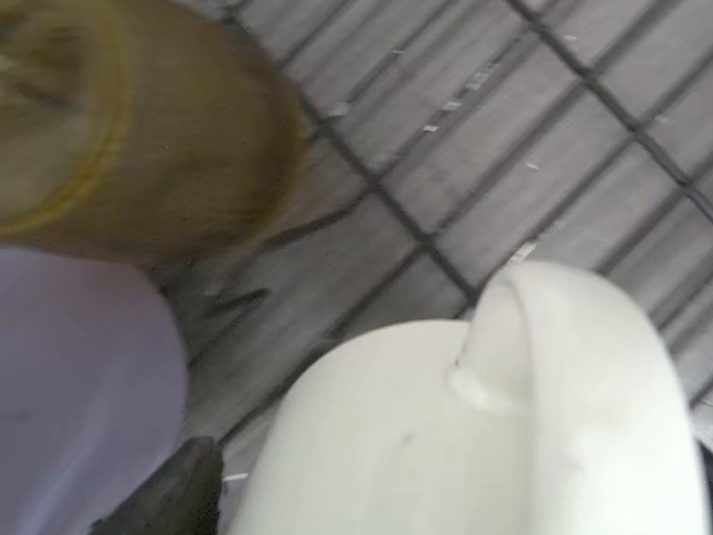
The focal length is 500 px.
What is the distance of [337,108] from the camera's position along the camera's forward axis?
19.2cm

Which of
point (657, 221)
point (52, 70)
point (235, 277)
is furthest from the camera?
point (235, 277)

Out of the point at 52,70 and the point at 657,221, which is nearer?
the point at 52,70

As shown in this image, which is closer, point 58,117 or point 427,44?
point 58,117

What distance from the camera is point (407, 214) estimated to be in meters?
0.19

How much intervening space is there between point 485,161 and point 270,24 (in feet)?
0.33

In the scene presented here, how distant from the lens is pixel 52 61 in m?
0.10

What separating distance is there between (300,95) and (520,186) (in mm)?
93

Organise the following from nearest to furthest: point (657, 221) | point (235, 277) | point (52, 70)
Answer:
point (52, 70) < point (657, 221) < point (235, 277)

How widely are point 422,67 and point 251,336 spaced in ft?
0.39

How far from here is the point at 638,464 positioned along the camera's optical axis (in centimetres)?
6.6

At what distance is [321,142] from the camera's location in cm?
19.4

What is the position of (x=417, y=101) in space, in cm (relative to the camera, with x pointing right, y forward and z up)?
(2.5, 18.6, 6.1)

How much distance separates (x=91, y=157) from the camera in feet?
0.34

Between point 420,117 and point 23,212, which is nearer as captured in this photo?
point 23,212

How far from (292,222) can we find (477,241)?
0.07 metres

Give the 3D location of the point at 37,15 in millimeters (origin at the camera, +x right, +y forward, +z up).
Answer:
(-59, 98, 45)

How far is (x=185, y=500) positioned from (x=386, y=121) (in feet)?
0.44

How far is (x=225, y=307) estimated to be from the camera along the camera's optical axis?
0.21 m

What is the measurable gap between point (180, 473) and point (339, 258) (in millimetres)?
108

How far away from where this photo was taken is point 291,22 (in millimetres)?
191

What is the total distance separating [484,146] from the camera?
183mm

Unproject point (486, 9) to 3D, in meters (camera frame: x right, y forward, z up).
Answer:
(0.051, 0.176, 0.094)
